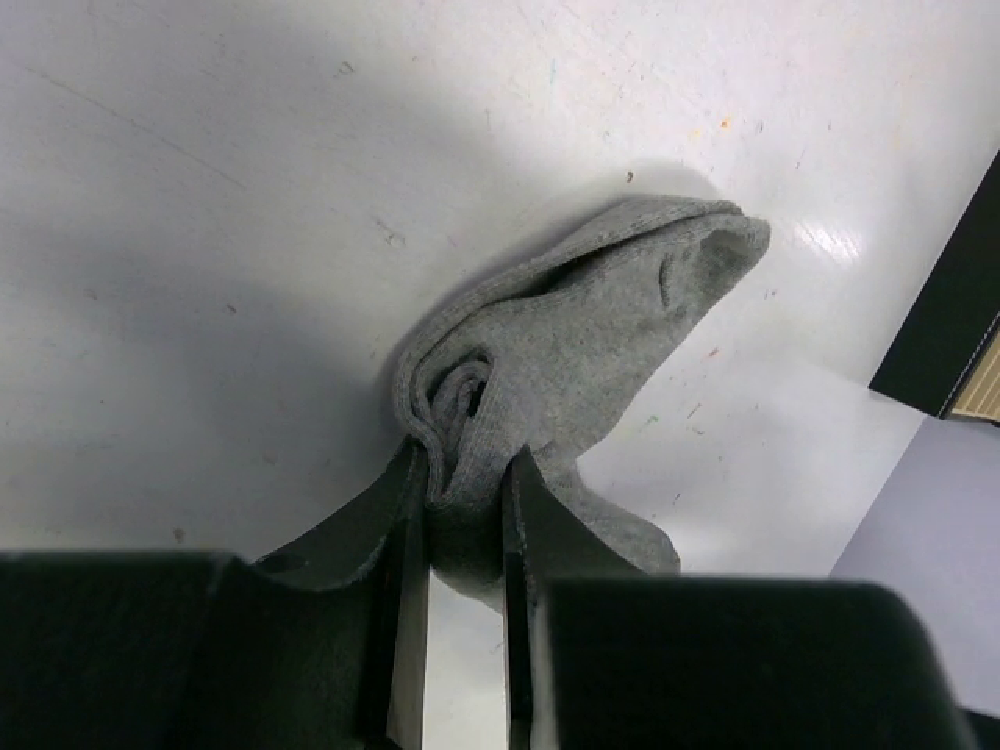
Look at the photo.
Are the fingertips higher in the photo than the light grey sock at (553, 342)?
No.
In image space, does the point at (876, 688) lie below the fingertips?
Yes.
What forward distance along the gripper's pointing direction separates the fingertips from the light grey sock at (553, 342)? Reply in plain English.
Looking down the gripper's axis, the fingertips are behind the light grey sock at (553, 342) by 3.0 cm.
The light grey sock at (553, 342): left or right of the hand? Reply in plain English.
Relative to the end effector, the light grey sock at (553, 342) falls on the right.
